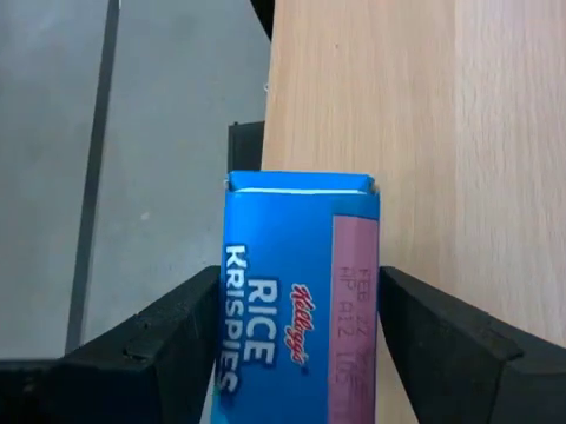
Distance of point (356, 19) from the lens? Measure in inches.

9.1

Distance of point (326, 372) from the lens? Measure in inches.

3.4

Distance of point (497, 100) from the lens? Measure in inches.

7.9

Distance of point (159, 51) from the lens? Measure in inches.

60.9

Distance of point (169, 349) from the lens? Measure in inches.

2.5

